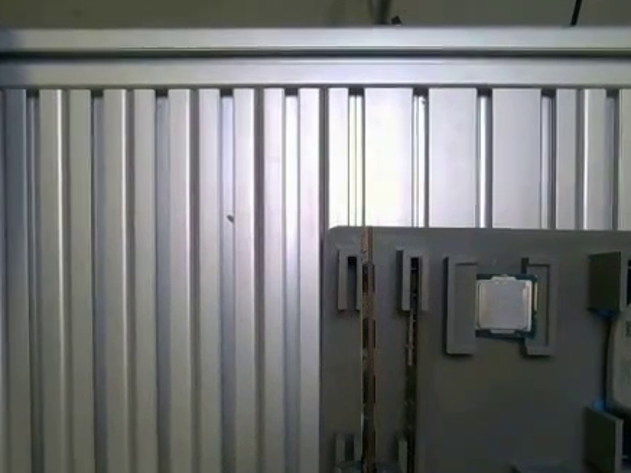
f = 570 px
From this photo, how wide is the square processor? A rough figure will do.
3 cm

